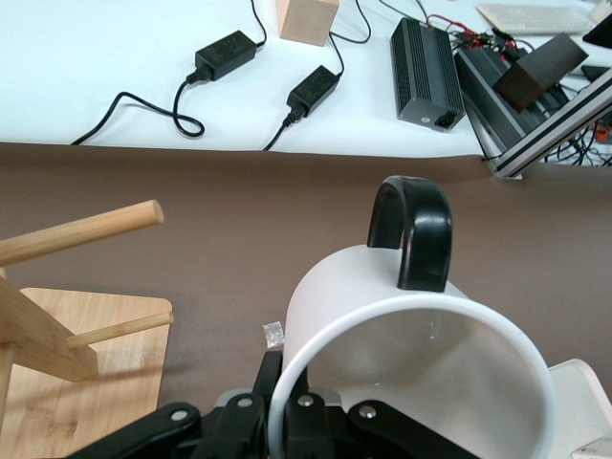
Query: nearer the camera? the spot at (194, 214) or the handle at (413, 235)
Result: Between the handle at (413, 235) and the spot at (194, 214), the nearer to the camera turns out to be the handle at (413, 235).
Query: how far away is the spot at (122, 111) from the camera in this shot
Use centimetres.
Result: The spot at (122, 111) is at a depth of 55 centimetres.
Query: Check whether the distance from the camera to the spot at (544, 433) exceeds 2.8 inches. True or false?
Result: true
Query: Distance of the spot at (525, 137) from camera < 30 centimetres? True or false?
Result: false
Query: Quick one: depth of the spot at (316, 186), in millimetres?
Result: The estimated depth of the spot at (316, 186) from the camera is 589 millimetres.
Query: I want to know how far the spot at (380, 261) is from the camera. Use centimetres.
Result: From where the picture was taken, the spot at (380, 261) is about 15 centimetres away.
